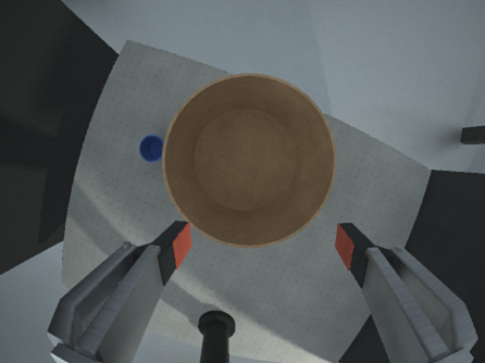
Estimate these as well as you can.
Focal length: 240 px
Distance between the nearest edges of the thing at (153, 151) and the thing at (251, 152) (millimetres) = 36
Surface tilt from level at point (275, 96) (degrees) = 85
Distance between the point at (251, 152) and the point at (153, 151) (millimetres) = 200
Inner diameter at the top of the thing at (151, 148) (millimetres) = 47
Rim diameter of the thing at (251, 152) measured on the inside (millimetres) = 238
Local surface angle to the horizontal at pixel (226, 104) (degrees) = 80
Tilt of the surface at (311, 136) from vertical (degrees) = 5
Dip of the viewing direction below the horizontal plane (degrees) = 83
